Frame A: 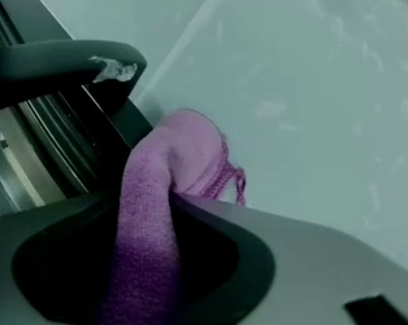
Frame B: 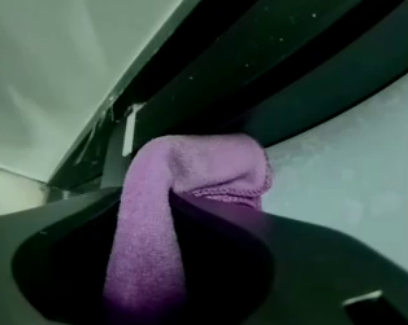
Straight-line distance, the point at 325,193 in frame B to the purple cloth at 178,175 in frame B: 0.081 m.
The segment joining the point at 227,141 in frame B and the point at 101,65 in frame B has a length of 0.156 m.
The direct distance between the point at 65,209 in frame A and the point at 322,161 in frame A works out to 0.152 m.
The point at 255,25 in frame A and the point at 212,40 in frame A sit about 0.029 m from each other.
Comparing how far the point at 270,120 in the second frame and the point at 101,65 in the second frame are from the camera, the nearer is the point at 270,120 in the second frame.
